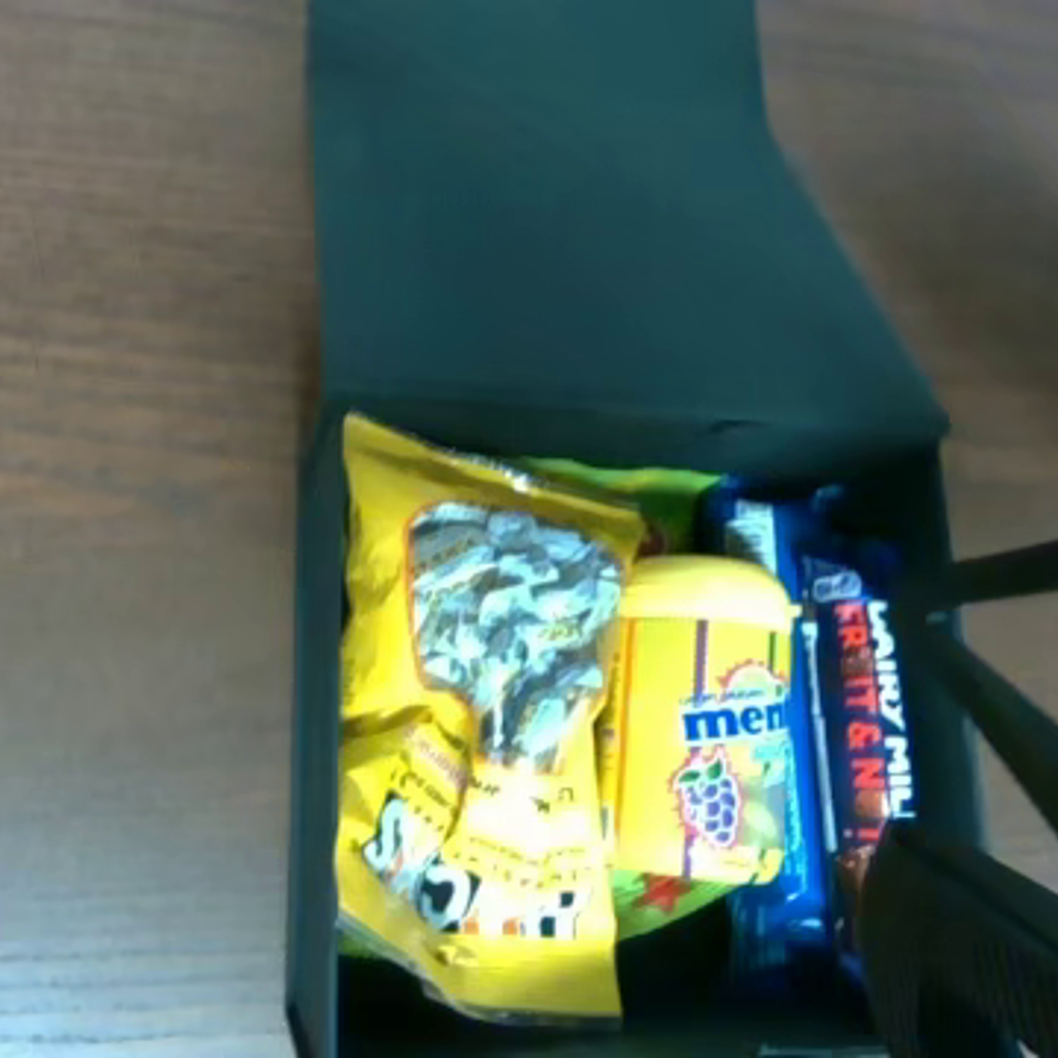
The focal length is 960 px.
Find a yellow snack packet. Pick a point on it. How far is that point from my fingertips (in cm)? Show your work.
Where the fingertips would meet: pixel (407, 869), depth ≈ 9.5 cm
Yellow snack packet: pixel (697, 739), depth ≈ 27.1 cm
Forward = object depth − fingertip depth = 27.1 − 9.5 = 17.6 cm
Right of the fingertips ≈ 8.1 cm
Down from the fingertips ≈ 2.5 cm
Straight-line distance = √(forward² + right² + down²) = √(17.6² + 8.1² + 2.5²) = 19.5 cm
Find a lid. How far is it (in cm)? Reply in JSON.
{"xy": [580, 260], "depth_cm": 31.8}
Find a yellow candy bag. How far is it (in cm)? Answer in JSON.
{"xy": [489, 553], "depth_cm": 26.7}
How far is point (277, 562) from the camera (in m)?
0.33
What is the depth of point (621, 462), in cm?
31.1
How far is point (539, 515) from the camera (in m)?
0.28
